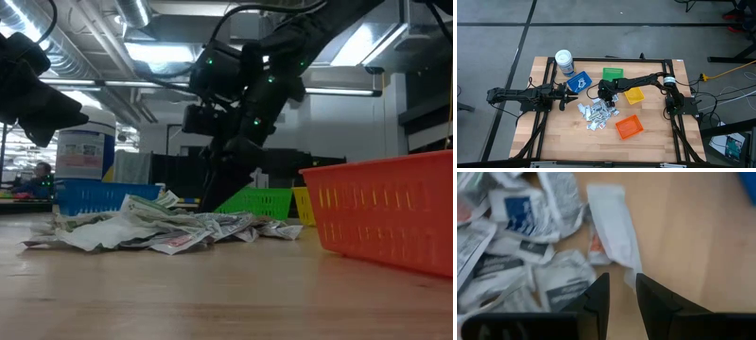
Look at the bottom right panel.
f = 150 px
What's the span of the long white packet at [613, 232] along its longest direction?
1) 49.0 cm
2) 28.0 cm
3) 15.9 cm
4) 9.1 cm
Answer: 4) 9.1 cm
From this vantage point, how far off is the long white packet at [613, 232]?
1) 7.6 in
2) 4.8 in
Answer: 2) 4.8 in
